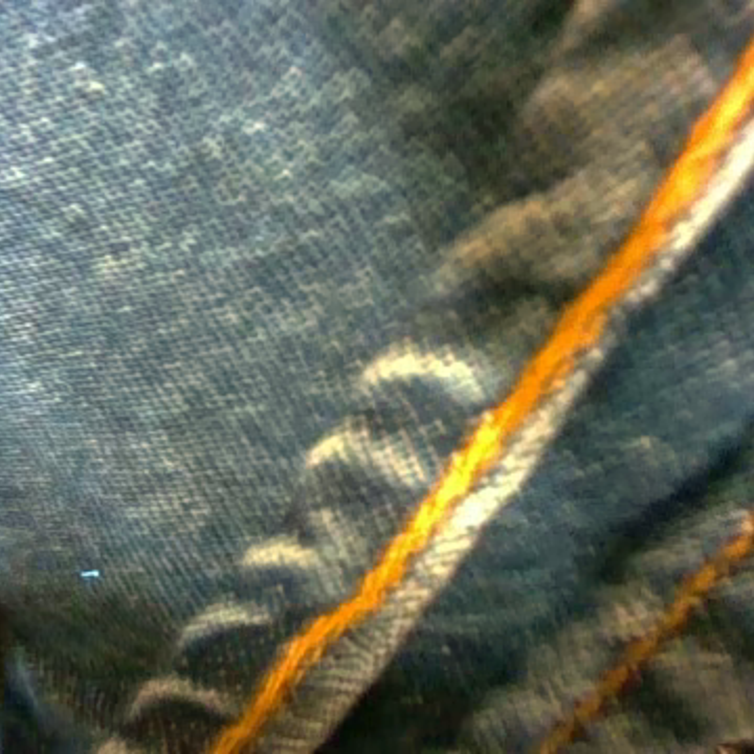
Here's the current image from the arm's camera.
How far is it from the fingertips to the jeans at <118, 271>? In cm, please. About 5.4 centimetres
